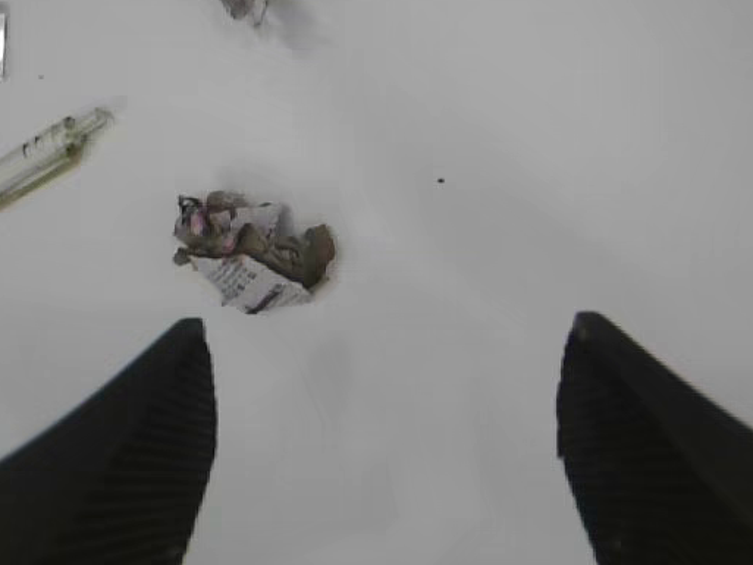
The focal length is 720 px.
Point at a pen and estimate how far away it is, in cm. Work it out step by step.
Location: (49, 154)
Endpoints: (0, 160), (21, 195)
Size in the image = sqrt((21 - 0)^2 + (195 - 160)^2) = 41 px
Real size ≈ 1.5 cm
Distance from the camera = focal length * real size / size in the image = 720 * 1.5 / 41 = 26.3 cm
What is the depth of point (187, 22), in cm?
26.7
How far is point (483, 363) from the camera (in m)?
0.261
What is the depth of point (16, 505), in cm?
6.9
